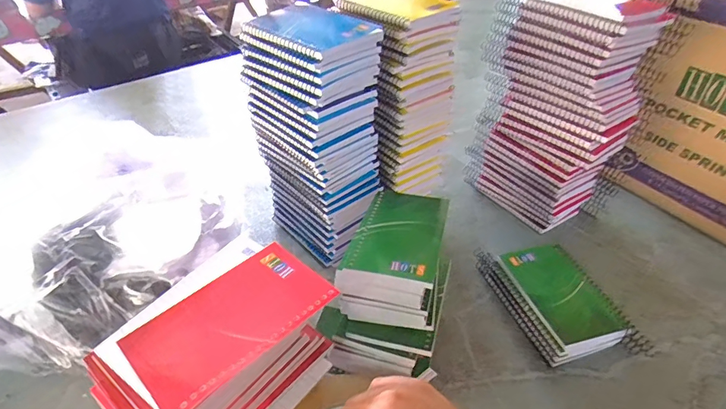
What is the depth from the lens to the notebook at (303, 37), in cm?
42.9
